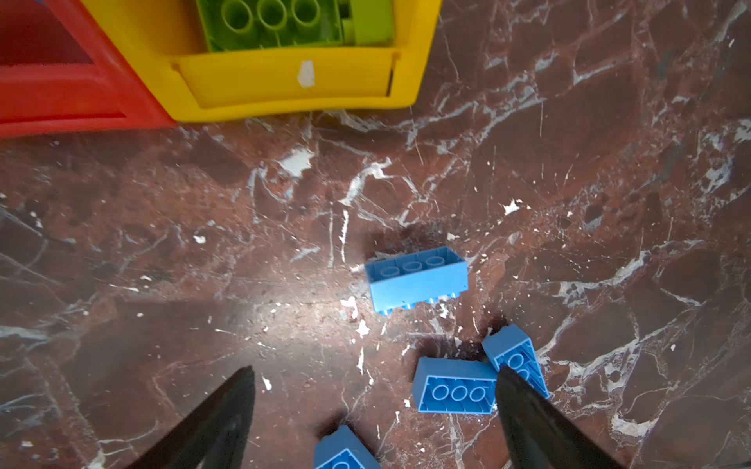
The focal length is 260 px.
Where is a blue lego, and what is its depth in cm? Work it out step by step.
Pixel: (410, 279)
Endpoints: (371, 291), (467, 268)
Apparent span = √((467 − 371)² + (291 − 268)²) = 99 px
Actual span ≈ 6.3 cm
Distance = focal length × actual span ÷ apparent span = 260 × 6.3 ÷ 99 = 16.5 cm
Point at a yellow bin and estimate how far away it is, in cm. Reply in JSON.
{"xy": [207, 86], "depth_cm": 11.4}
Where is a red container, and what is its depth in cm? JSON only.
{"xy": [71, 86], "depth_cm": 10.7}
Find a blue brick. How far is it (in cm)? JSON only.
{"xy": [455, 385], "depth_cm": 20.5}
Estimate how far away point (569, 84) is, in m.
0.182
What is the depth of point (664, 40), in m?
0.185
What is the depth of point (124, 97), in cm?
11.1
